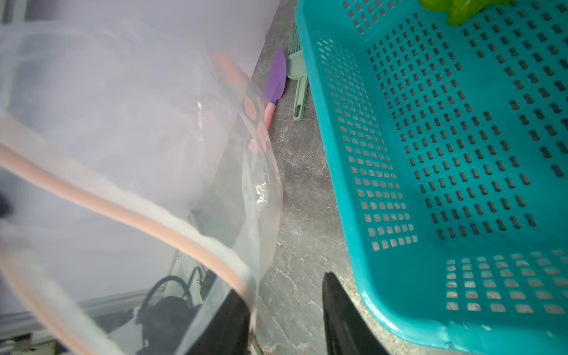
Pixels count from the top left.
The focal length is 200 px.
Please say whether the purple trowel lies to the right of the robot's hand. (Y/N)
Answer:
N.
Measure the sideways offset of the teal basket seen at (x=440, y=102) from the jaws.
Answer:
0.170m right.
Does pointing the jaws straight at the purple trowel require an upward or a downward shift in the gripper camera image?
Answer:
Up.
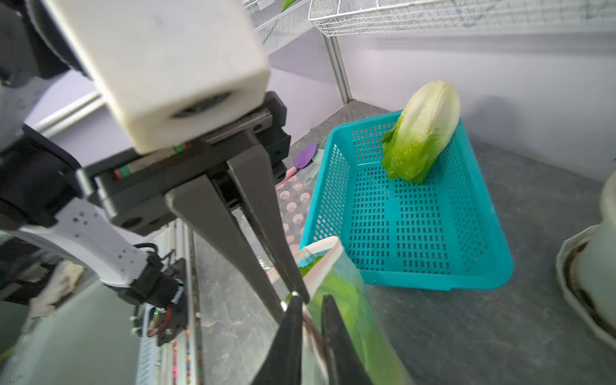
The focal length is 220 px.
Please say whether the cabbage seen at (x=414, y=143) lies to the right of the robot's hand. (Y/N)
Answer:
Y.
Measure the sideways offset of the teal basket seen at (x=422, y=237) from the jaws.
Answer:
0.200m right.
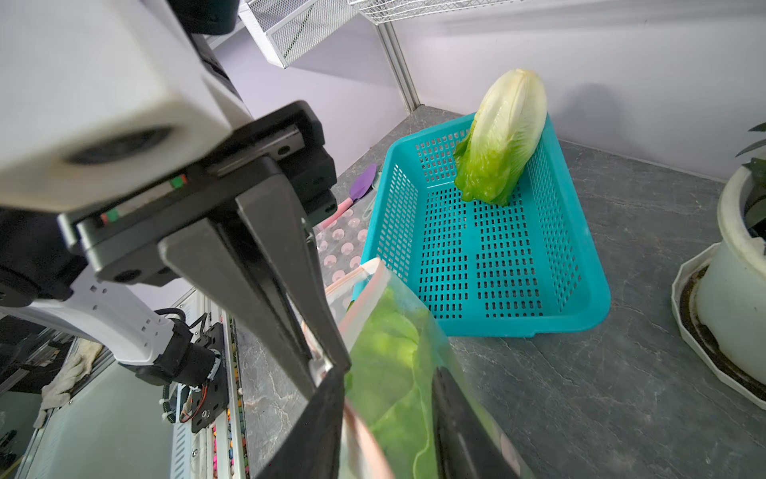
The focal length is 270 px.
Please say whether the cabbage seen at (x=493, y=153) lies to the right of the robot's hand. (Y/N)
Answer:
Y.
Measure the sideways offset of the teal basket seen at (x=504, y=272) from the jaws.
Answer:
0.170m right.
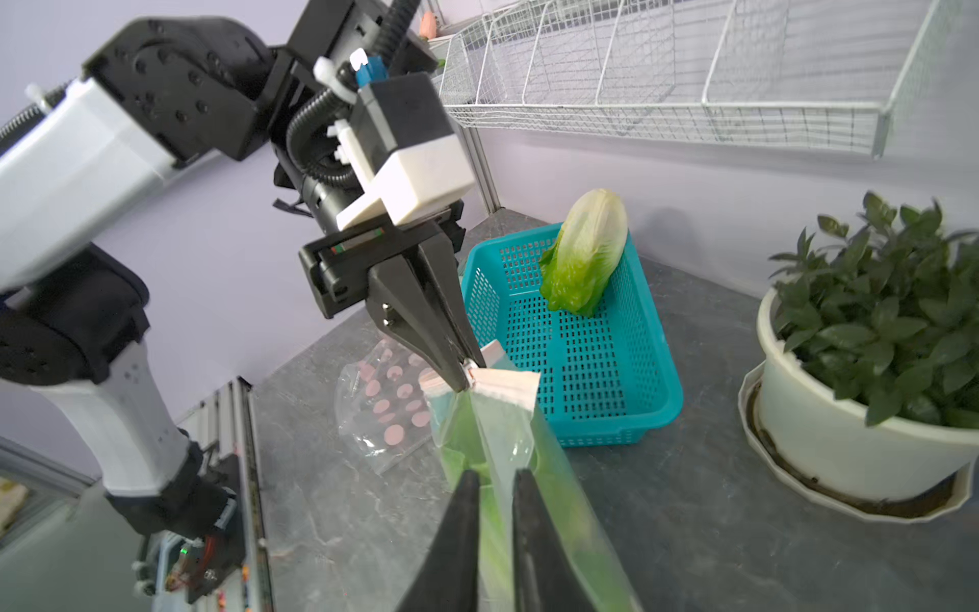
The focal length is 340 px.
Please say whether the teal basket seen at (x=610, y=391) lies to the right of the robot's hand. (Y/N)
Answer:
Y.
Measure the sideways offset of the round white plastic pot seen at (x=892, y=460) from the jaws.
Answer:
0.297m right.
